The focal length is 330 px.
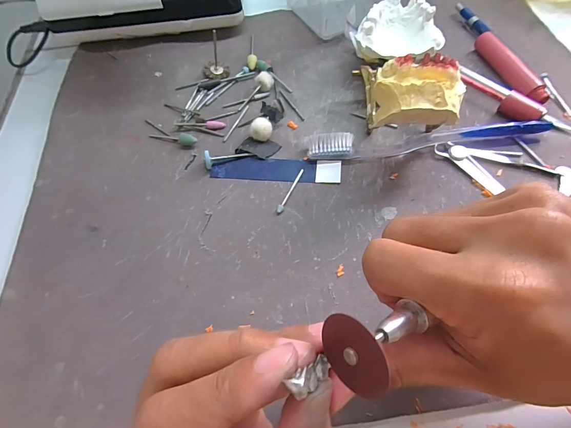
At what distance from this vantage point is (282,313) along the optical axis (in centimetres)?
21.0

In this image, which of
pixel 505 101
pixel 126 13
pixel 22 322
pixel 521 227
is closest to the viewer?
pixel 521 227

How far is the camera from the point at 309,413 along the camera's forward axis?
10.1cm

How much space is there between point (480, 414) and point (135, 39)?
1.427 feet

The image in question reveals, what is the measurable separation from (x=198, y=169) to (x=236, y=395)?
204 millimetres

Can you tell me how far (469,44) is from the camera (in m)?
0.320

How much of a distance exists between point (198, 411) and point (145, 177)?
216mm

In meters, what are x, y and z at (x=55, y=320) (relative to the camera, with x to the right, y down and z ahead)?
(-0.152, 0.070, 0.216)

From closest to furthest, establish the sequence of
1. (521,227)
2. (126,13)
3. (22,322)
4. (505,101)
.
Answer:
(521,227) < (22,322) < (505,101) < (126,13)

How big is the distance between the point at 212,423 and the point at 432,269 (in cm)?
8.3

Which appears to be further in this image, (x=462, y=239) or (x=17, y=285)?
(x=17, y=285)

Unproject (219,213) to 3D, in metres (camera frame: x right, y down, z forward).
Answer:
(-0.050, -0.001, 0.247)

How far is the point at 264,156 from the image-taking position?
26.7 cm

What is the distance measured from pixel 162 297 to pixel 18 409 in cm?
9.6

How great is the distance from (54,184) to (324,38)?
286 millimetres

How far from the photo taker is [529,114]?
25.9 cm

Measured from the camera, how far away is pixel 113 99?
310 mm

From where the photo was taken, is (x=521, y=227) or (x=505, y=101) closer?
(x=521, y=227)

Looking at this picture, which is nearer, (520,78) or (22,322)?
(22,322)

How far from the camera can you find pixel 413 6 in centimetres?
28.8

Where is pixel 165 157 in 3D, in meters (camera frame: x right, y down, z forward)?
(-0.101, -0.048, 0.275)

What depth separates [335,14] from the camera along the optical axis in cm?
34.9

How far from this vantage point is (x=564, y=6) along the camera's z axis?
1.156ft
